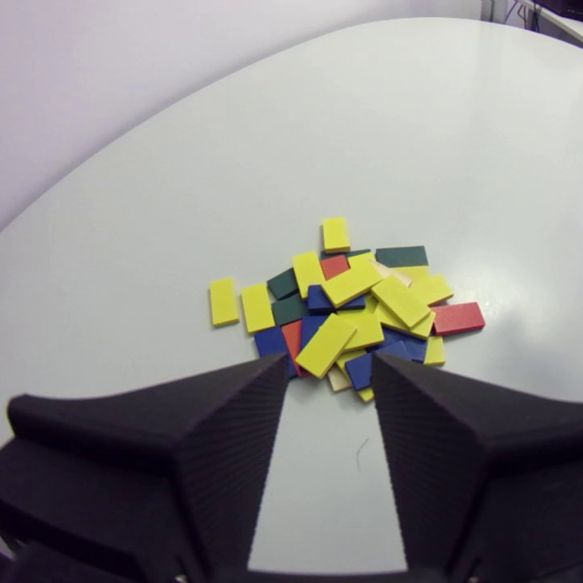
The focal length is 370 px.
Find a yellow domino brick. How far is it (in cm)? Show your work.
Pixel: (337, 330)
Edges: (307, 370), (345, 319)
Apparent size = √((345 − 307)² + (370 − 319)²) = 64 px
Real size ≈ 4.3 cm
Depth = focal length × real size / apparent size = 370 × 4.3 / 64 = 24.9 cm
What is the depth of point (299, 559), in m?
0.17
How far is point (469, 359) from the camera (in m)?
0.25
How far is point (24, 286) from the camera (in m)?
0.33
